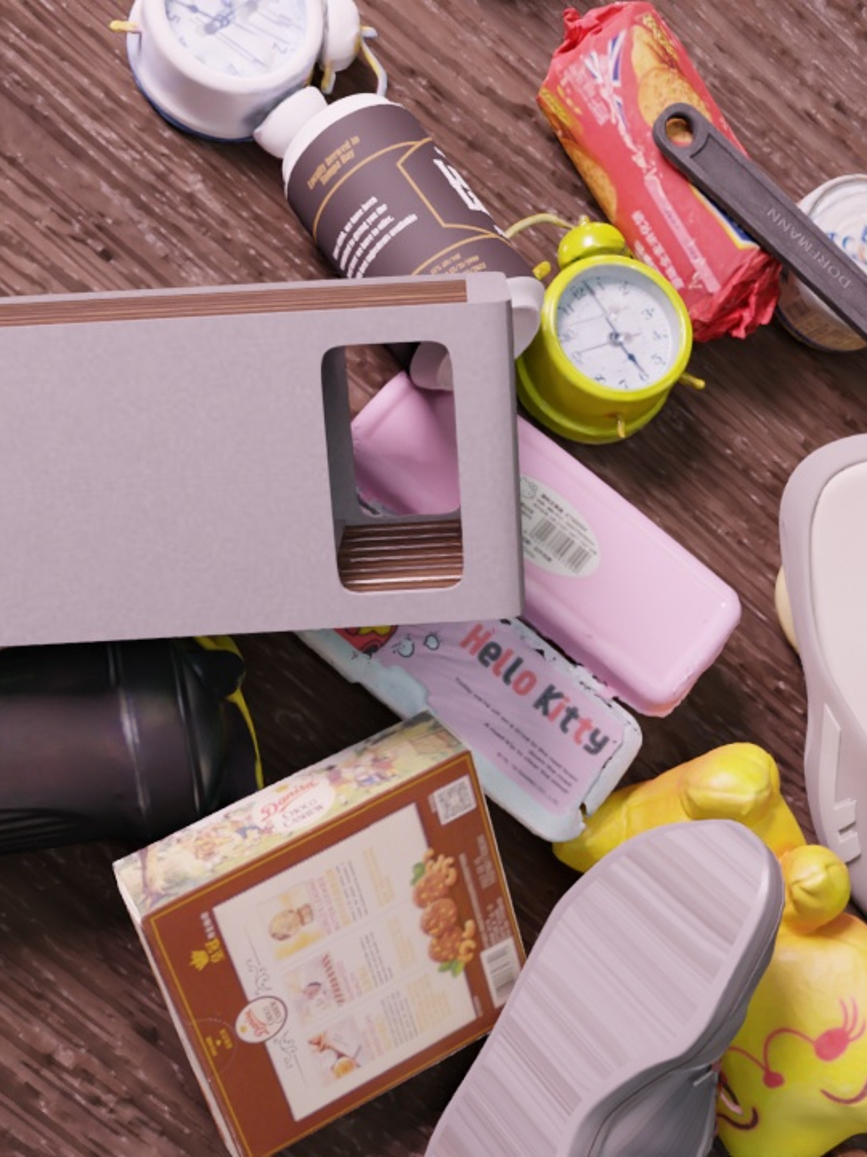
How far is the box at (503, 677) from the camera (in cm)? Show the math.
Opposite edges: (355, 416), (690, 690)
Real size: about 19.7 cm
Size in pixels = sqrt((690 - 355)^2 + (690 - 416)^2) = 433 px
Focal length: about 1470 px
Depth = focal length * real size / size in pixels = 1470 * 19.7 / 433 = 66.9 cm
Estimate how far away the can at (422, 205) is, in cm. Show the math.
Opposite edges: (367, 94), (513, 280)
Real size: about 10.7 cm
Size in pixels = sqrt((513 - 367)^2 + (280 - 94)^2) = 236 px
Depth = focal length * real size / size in pixels = 1470 * 10.7 / 236 = 66.6 cm
